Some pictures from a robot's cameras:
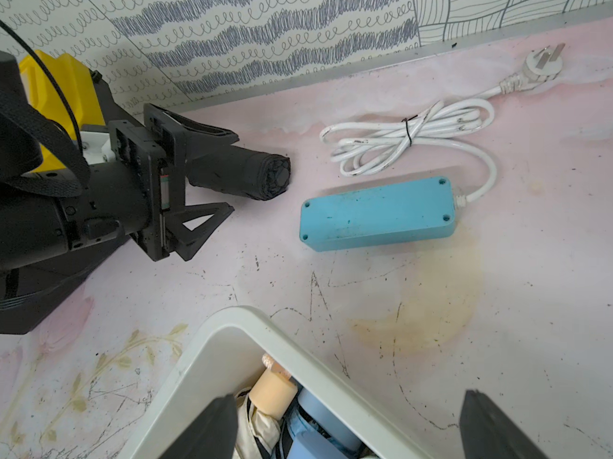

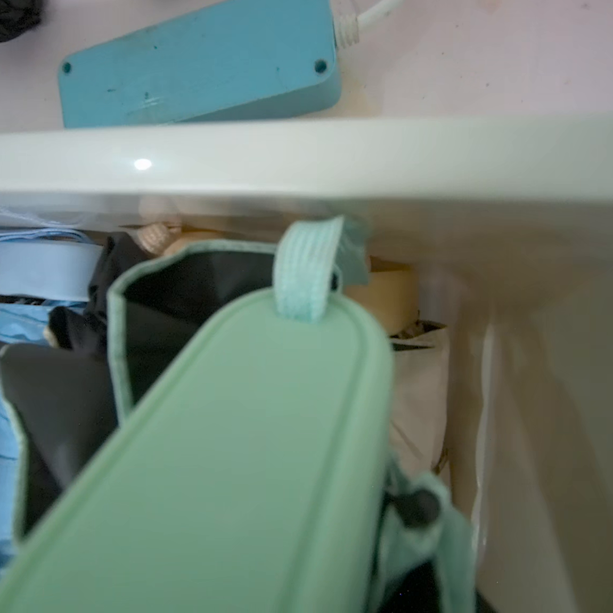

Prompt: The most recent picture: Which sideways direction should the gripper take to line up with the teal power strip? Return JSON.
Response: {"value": "left"}

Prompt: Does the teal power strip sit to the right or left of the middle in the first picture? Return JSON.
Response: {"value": "right"}

